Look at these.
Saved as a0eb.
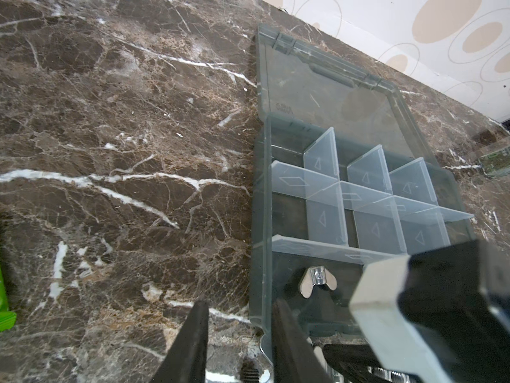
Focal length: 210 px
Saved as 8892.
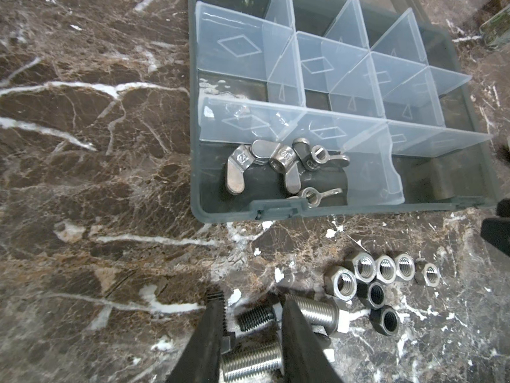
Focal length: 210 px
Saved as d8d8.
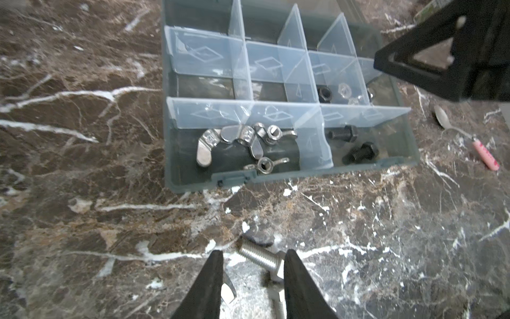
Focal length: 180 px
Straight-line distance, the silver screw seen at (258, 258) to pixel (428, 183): 314 mm.
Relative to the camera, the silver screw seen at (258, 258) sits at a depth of 176 mm.
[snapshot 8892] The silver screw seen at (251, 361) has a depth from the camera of 142 mm.
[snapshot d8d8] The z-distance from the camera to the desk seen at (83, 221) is 155 mm.
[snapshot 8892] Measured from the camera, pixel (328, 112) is 152 mm away.
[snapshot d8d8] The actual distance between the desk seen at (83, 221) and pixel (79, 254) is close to 25 mm.
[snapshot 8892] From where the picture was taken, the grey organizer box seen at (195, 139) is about 130 mm away.
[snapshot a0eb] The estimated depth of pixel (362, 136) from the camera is 366 mm.
